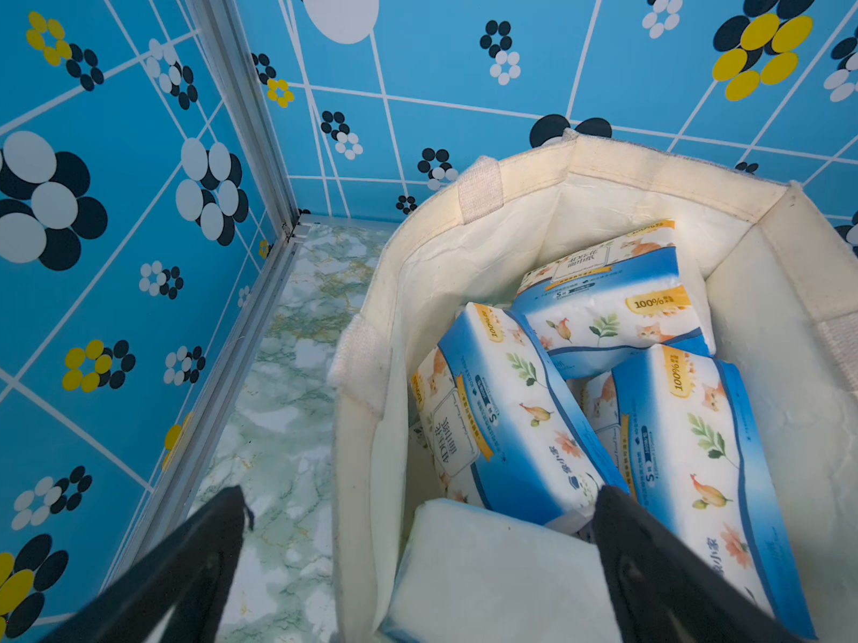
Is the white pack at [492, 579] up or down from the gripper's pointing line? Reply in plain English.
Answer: In the gripper's frame, pointing straight at the white pack at [492, 579] requires the gripper to move down.
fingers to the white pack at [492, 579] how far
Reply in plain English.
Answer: Measured at the fingertips, my distance to the white pack at [492, 579] is 3.6in.
